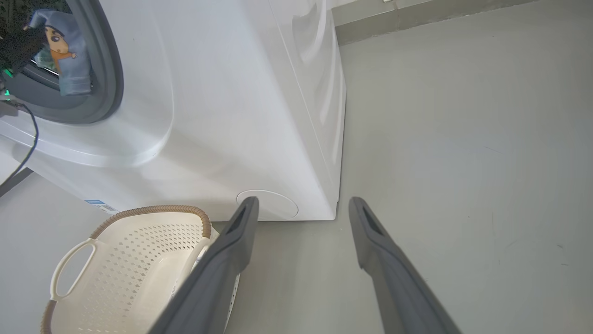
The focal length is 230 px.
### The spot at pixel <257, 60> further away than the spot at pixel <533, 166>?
No

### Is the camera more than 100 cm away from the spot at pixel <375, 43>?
No

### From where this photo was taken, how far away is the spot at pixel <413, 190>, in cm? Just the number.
39.7

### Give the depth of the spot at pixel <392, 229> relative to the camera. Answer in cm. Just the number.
36.9

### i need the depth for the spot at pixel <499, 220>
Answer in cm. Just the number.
32.2

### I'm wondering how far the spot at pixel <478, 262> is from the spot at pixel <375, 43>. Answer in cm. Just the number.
70.4

